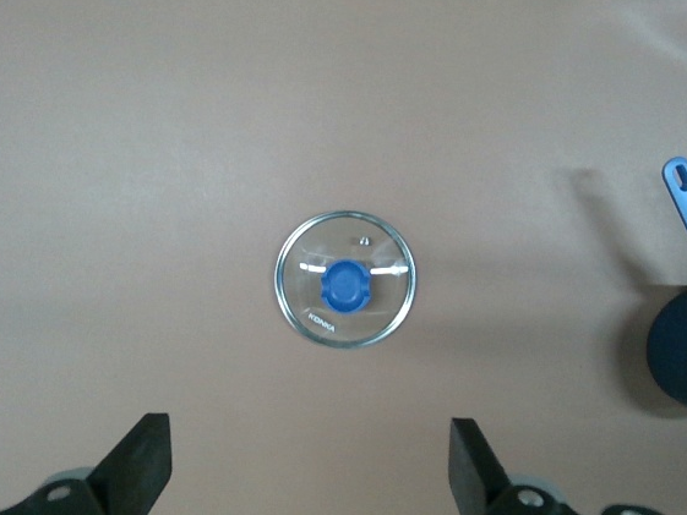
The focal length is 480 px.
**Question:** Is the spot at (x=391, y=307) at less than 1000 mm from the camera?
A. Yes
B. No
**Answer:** A

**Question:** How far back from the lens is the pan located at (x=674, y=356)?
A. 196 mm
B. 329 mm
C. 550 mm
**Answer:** C

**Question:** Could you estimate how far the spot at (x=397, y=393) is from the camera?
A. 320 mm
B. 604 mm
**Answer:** B

